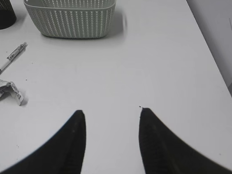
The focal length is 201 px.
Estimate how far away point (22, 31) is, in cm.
50.7
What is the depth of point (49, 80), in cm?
41.4
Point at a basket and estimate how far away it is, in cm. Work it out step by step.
Location: (74, 16)
Endpoints: (29, 15), (112, 15)
Size in the image = 112 - 29 = 83 px
True size: about 18.2 cm
Depth = focal length * true size / size in the image = 201 * 18.2 / 83 = 44.1 cm
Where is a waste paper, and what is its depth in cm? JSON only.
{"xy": [1, 91], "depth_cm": 37.7}
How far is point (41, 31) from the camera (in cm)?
48.3
